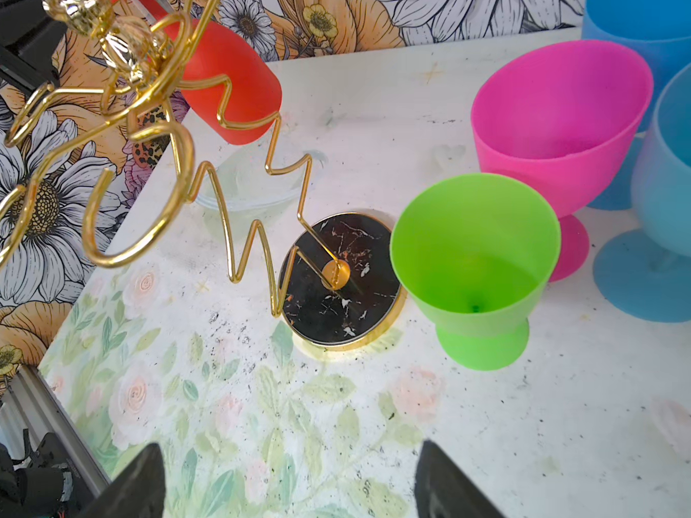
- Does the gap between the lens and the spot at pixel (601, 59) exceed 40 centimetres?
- No
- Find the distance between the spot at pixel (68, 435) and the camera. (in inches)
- About 18.6 inches
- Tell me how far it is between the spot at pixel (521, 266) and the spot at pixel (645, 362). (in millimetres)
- About 132 millimetres
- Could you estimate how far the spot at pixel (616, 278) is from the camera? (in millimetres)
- About 326 millimetres
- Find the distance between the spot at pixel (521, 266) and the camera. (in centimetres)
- About 25.4 centimetres
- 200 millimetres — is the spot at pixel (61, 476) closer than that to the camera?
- No
